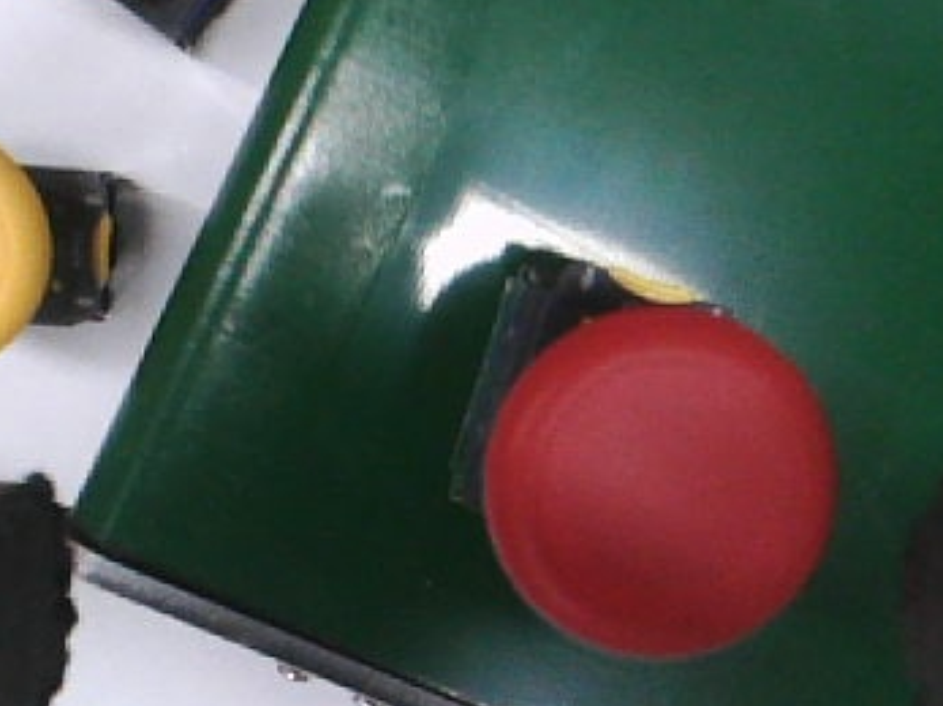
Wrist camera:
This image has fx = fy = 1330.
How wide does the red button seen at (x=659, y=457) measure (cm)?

3.9

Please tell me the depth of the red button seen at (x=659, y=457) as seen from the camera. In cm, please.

14.7

